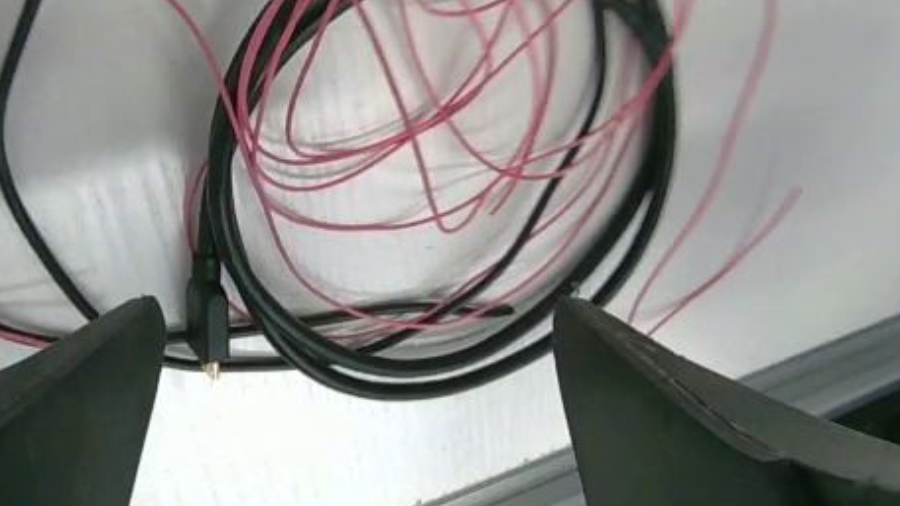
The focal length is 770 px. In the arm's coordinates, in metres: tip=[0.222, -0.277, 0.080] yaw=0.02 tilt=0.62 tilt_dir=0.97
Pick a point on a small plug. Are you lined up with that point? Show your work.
Small plug: pixel (207, 298)
Where the gripper would land if lowered vertically: (243, 221)
Error right in the picture ≈ -0.011 m
Error up in the picture ≈ -0.021 m
Picture right, in the arm's axes = (cos(yaw), sin(yaw)) = (cos(0.02), sin(0.02)) = (1.000, 0.020)
Picture up, in the arm's axes = (-sin(yaw), cos(yaw)) = (-0.020, 1.000)
Move = error right * picture right + error up * picture up = -0.011 * (1.000, 0.020) + (-0.021) * (-0.020, 1.000) = (-0.011, -0.021) m
Target = tip + move = (0.222, -0.277) + (-0.011, -0.021) = (0.211, -0.298) m
Distance to move = sqrt((-0.011)^2 + (-0.021)^2) = 0.024 m
Lined up (within 0.02 m)? 0.024 >= 0.02, so no
